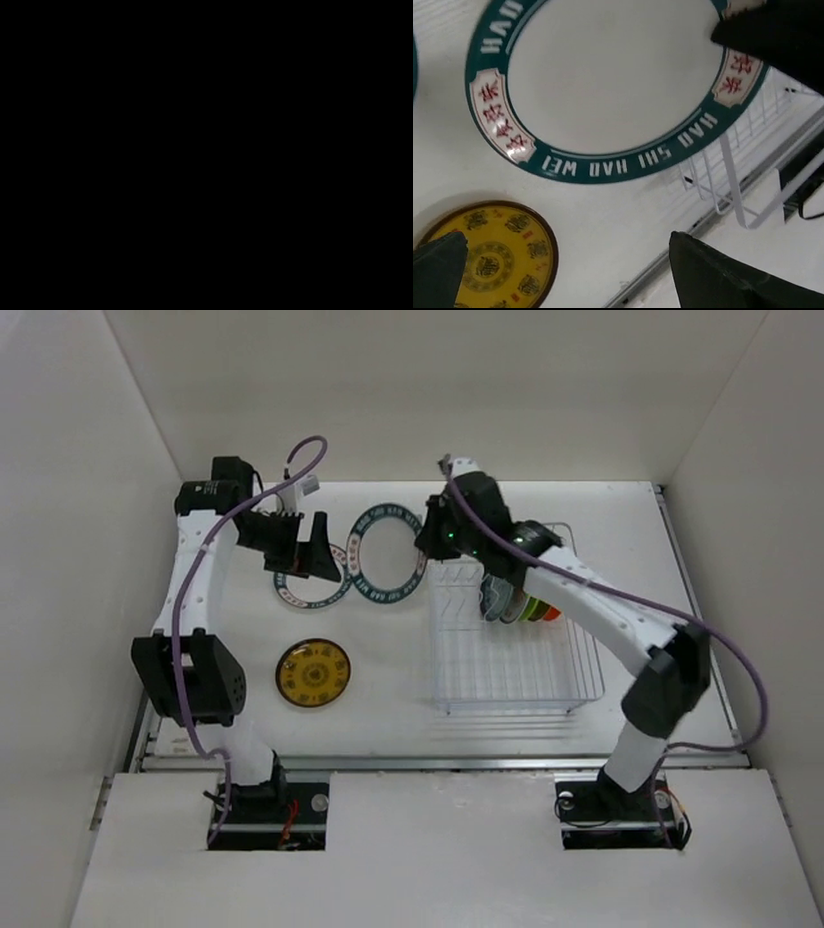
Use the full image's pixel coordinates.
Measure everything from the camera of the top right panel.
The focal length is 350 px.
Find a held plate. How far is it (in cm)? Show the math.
Pixel: (612, 72)
Endpoints: (464, 83), (762, 83)
Size in pixels = 762 − 464 = 298 px
Real size ≈ 17.5 cm
Depth = focal length × real size ÷ size in pixels = 350 × 17.5 ÷ 298 = 20.6 cm
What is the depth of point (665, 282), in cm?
50.4
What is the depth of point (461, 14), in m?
0.27
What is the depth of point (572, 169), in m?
0.26
